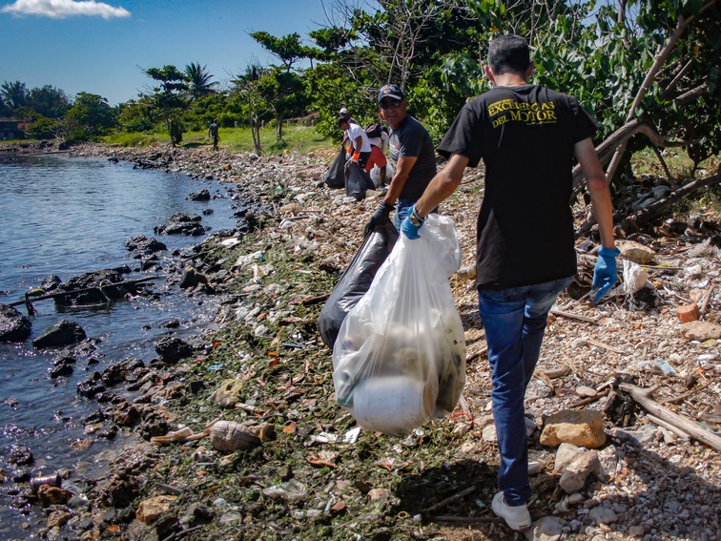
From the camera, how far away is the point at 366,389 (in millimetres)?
2734

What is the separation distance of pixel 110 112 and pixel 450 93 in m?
66.7

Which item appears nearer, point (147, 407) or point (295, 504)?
point (295, 504)

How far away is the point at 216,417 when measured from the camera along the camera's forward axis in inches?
182

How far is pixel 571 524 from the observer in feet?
7.89

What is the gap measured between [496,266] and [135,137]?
53.1 m

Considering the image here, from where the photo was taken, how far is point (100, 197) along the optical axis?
21.7 m

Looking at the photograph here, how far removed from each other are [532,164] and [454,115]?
949 centimetres

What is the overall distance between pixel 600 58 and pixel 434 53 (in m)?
8.20

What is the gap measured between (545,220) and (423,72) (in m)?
10.8

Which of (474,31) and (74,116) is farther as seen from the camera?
(74,116)

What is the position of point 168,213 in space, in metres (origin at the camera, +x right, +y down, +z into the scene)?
(-5.32, -1.58, 16.54)

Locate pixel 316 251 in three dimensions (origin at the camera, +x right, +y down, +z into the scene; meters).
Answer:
(-0.61, -0.26, 8.14)

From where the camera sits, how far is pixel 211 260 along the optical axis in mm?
10135

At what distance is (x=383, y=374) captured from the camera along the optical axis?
2734mm

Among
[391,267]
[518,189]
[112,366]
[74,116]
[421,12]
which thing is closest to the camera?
[518,189]

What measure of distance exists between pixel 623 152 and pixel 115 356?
18.8ft

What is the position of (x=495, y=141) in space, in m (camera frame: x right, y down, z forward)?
(0.52, -0.50, 2.27)

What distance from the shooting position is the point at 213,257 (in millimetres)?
10331

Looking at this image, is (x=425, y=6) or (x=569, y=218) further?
(x=425, y=6)

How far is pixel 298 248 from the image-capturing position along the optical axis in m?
8.62

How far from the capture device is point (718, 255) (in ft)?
14.6

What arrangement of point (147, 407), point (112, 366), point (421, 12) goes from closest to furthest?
point (147, 407) < point (112, 366) < point (421, 12)
